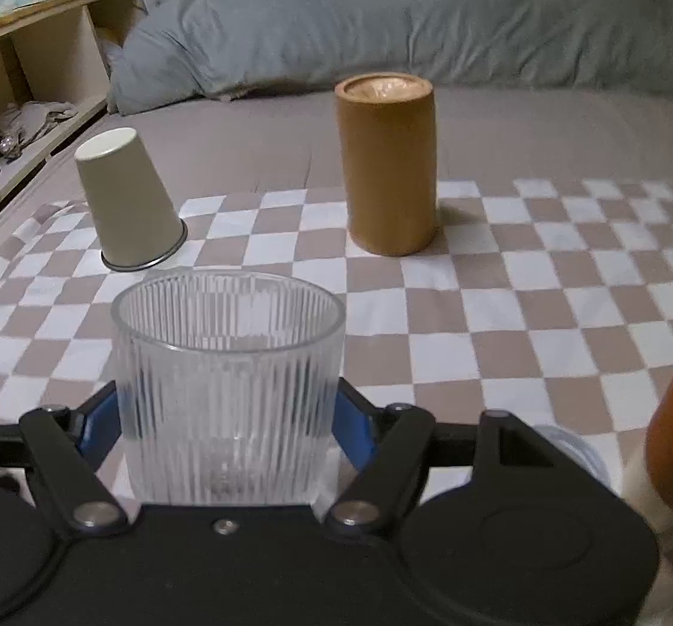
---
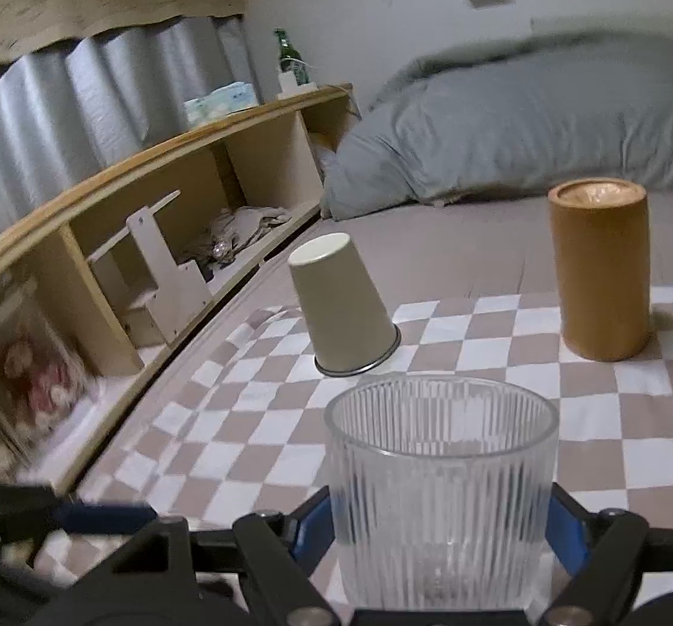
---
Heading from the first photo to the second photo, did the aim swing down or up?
up
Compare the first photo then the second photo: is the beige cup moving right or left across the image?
right
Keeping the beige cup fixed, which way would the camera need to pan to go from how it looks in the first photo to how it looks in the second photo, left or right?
left
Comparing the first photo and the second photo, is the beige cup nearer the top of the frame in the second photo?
no
